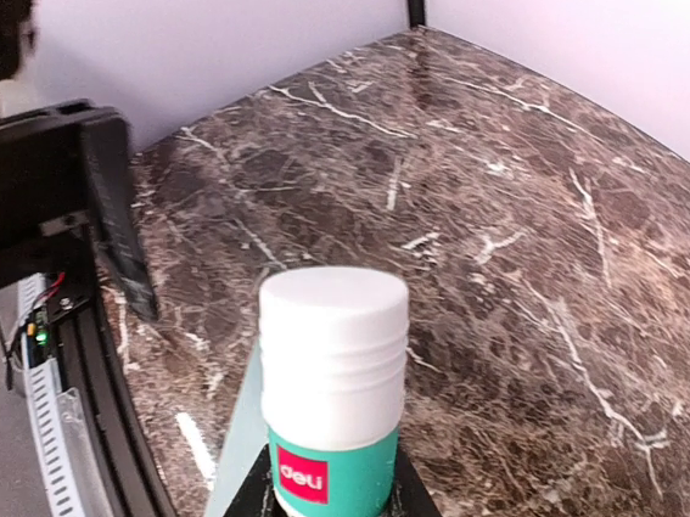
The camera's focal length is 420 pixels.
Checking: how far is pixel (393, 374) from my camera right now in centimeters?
6.1 cm
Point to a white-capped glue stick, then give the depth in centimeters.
(332, 376), 5.7 cm
